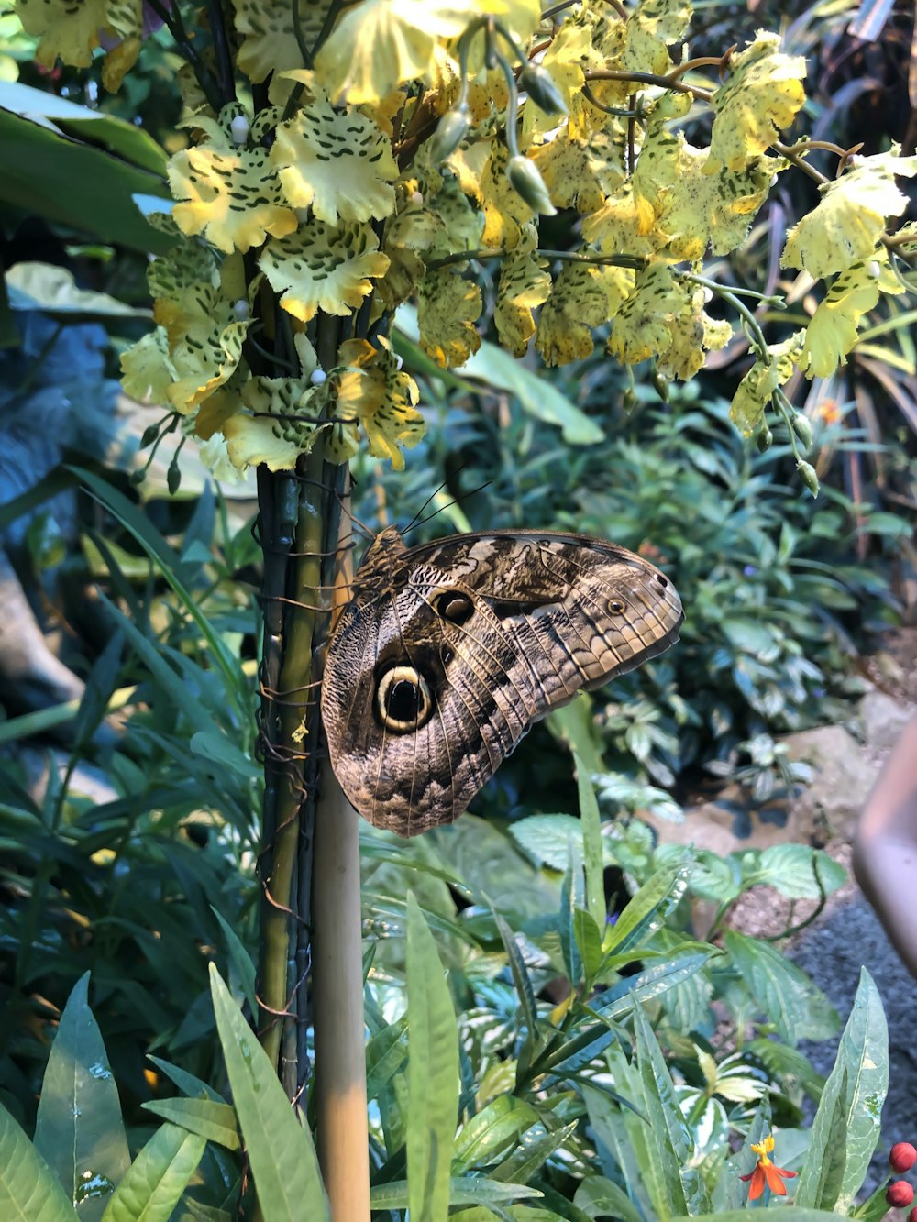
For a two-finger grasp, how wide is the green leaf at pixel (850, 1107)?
Roughly 14 millimeters
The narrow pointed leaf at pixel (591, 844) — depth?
Roughly 360 millimeters
